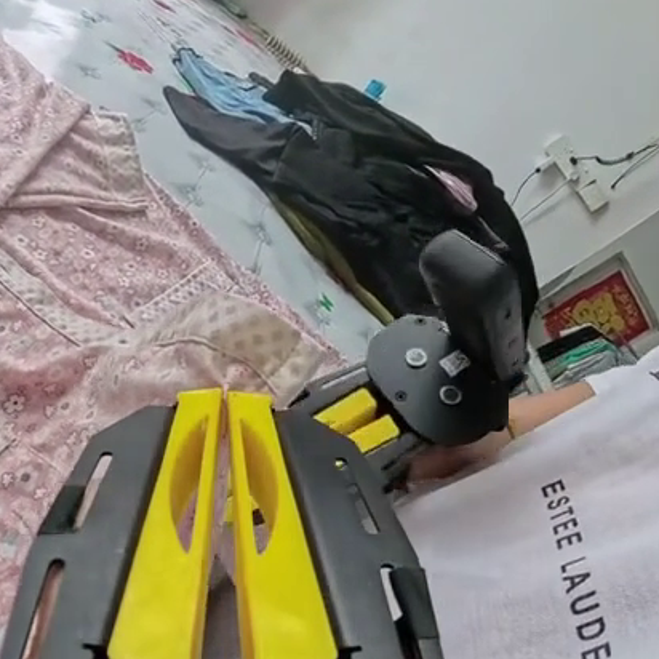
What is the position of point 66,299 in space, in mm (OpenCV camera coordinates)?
(-181, -25, 280)

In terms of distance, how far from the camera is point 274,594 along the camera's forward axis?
0.066 m

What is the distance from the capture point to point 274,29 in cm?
172.9

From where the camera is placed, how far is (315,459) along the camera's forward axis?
0.312 ft

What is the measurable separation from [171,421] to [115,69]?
69.3 centimetres

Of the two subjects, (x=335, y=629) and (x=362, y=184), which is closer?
(x=335, y=629)

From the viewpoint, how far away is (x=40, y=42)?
1.553ft

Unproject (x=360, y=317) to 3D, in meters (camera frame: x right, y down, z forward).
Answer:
(0.046, -0.018, 0.662)

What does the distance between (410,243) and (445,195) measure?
0.569 ft

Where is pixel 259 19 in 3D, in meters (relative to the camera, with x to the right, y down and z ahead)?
(-0.235, -1.362, 1.738)

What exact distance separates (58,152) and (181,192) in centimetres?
15.6

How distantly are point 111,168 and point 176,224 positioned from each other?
87 millimetres

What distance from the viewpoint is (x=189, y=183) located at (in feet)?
1.699

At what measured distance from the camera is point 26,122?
329 mm

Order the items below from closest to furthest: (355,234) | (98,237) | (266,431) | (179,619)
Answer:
(179,619)
(266,431)
(98,237)
(355,234)

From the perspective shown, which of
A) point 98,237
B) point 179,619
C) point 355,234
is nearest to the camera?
point 179,619

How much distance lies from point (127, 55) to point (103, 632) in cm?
83.8

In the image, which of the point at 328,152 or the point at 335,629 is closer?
the point at 335,629

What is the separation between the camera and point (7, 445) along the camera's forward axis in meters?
0.192

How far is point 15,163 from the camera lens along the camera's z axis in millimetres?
297

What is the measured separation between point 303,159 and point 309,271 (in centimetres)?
25.7

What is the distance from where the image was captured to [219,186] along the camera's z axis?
574 millimetres

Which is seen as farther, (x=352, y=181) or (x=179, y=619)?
(x=352, y=181)
